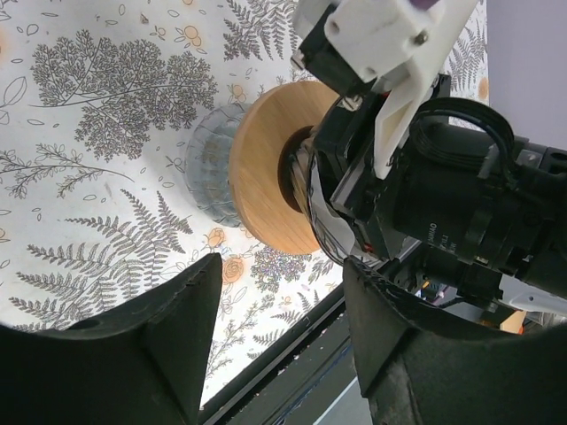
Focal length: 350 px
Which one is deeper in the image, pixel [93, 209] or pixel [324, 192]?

pixel [93, 209]

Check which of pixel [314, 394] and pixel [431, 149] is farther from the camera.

pixel [314, 394]

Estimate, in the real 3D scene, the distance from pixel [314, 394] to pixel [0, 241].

39.3 cm

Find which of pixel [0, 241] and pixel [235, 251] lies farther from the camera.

pixel [235, 251]

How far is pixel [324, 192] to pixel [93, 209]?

18.4 cm

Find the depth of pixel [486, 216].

14.1 cm

